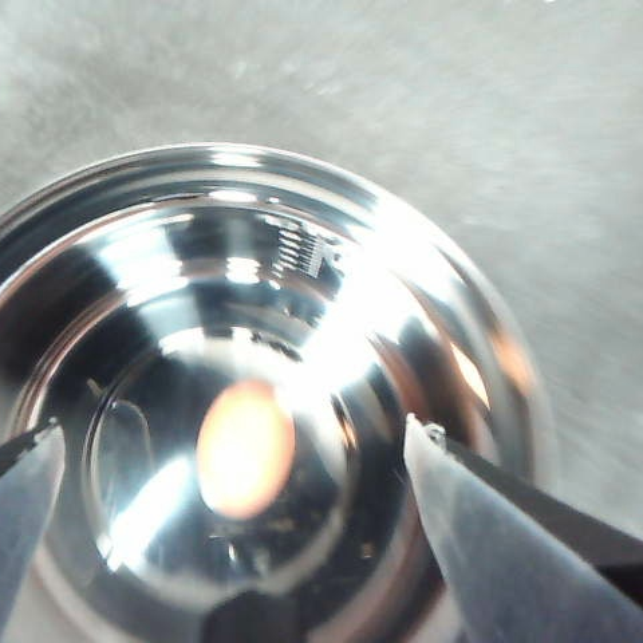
please estimate depth for the egg
275mm.
Are you pointing at the egg closely enough that the miss is under 33mm? Return a boolean.
False
